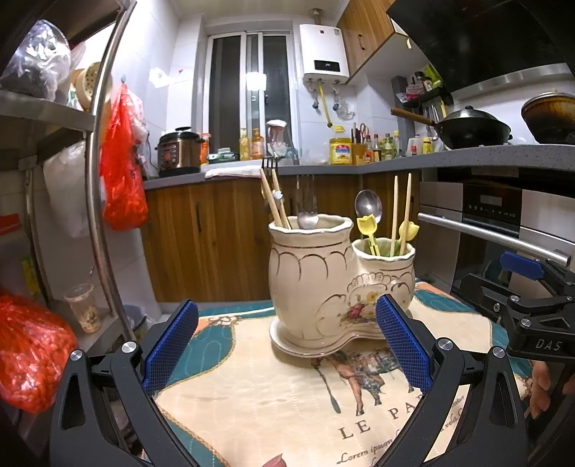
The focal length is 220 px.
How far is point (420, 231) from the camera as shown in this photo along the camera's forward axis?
2.098 feet

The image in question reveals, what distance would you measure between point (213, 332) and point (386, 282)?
22.7cm

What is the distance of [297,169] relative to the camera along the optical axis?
1017 mm

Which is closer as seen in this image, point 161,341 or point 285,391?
point 161,341

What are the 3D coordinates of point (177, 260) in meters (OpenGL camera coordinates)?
(-0.589, -0.121, -1.072)

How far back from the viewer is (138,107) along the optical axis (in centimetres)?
73.3

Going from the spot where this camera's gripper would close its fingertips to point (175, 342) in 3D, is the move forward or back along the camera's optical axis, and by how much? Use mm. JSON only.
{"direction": "back", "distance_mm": 55}

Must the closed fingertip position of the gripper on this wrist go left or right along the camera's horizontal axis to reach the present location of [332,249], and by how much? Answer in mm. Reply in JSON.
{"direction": "right", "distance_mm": 39}

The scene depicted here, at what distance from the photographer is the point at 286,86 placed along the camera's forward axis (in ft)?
5.18

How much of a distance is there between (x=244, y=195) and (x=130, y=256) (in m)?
0.66

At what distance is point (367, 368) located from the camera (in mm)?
199

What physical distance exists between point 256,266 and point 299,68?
151.0 cm

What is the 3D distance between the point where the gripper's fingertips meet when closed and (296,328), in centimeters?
10.1

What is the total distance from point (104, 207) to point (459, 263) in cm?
113.6

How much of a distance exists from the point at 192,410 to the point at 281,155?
152.4 cm

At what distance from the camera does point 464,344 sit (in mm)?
189

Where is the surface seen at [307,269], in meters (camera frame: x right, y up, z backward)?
(0.017, -0.028, -0.192)

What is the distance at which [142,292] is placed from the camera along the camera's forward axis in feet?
3.20

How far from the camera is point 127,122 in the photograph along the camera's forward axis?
68.4cm

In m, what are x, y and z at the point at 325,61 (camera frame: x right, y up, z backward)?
(0.276, 1.313, -1.247)

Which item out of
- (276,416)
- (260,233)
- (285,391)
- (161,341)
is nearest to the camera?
(161,341)

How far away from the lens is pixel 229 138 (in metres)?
1.60

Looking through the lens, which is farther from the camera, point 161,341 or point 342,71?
point 342,71

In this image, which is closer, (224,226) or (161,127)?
(224,226)

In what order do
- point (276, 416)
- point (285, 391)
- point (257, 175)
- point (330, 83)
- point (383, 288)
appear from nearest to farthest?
point (276, 416)
point (285, 391)
point (383, 288)
point (257, 175)
point (330, 83)

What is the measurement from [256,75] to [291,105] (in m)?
0.42

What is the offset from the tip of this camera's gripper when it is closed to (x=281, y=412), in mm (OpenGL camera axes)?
(-6, -122, -24)
